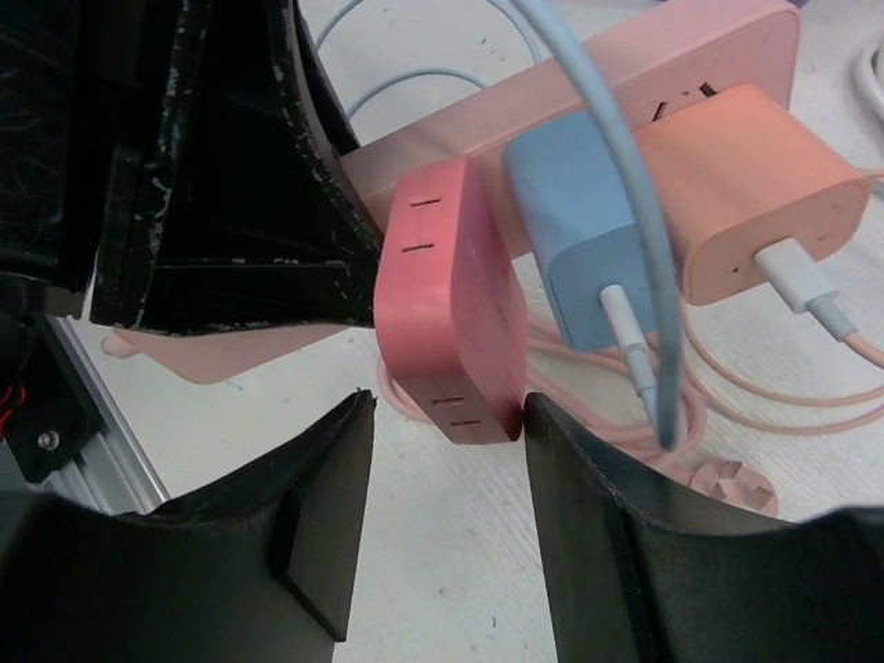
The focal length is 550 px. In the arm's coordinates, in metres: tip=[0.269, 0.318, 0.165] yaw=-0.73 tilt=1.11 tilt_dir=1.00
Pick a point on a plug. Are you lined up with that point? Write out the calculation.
Plug: at (747, 180)
Spot straight below the gripper: (448, 405)
Offset right in the picture ≈ 0.075 m
Offset up in the picture ≈ 0.045 m
Picture right, in the arm's axes = (cos(yaw), sin(yaw)) = (cos(-0.73), sin(-0.73)) = (0.745, -0.667)
Picture up, in the arm's axes = (-sin(yaw), cos(yaw)) = (0.667, 0.745)
Move = offset right · picture right + offset up · picture up = 0.075 · (0.745, -0.667) + 0.045 · (0.667, 0.745) = (0.086, -0.017) m
New position = tip + move = (0.269, 0.318) + (0.086, -0.017) = (0.355, 0.301) m
Length of the move = √(0.086² + (-0.017)²) = 0.088 m
Lined up (within 0.02 m)? 0.088 ≥ 0.02, so no
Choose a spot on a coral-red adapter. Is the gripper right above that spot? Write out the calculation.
Coral-red adapter: at (449, 297)
Spot straight below the gripper: (448, 405)
Offset right in the picture ≈ 0.016 m
Offset up in the picture ≈ 0.015 m
Picture right, in the arm's axes = (cos(yaw), sin(yaw)) = (cos(-0.73), sin(-0.73)) = (0.745, -0.667)
Picture up, in the arm's axes = (-sin(yaw), cos(yaw)) = (0.667, 0.745)
Move = offset right · picture right + offset up · picture up = 0.016 · (0.745, -0.667) + 0.015 · (0.667, 0.745) = (0.022, 0.001) m
New position = tip + move = (0.269, 0.318) + (0.022, 0.001) = (0.291, 0.319) m
Length of the move = √(0.022² + 0.001²) = 0.022 m
Lined up (within 0.02 m)? 0.022 ≥ 0.02, so no
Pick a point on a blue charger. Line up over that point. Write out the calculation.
Blue charger: at (572, 200)
Spot straight below the gripper: (448, 405)
Offset right in the picture ≈ 0.038 m
Offset up in the picture ≈ 0.040 m
Picture right, in the arm's axes = (cos(yaw), sin(yaw)) = (cos(-0.73), sin(-0.73)) = (0.745, -0.667)
Picture up, in the arm's axes = (-sin(yaw), cos(yaw)) = (0.667, 0.745)
Move = offset right · picture right + offset up · picture up = 0.038 · (0.745, -0.667) + 0.040 · (0.667, 0.745) = (0.055, 0.004) m
New position = tip + move = (0.269, 0.318) + (0.055, 0.004) = (0.324, 0.322) m
Length of the move = √(0.055² + 0.004²) = 0.055 m
Lined up to begin with (within 0.02 m)? 0.055 ≥ 0.02, so no
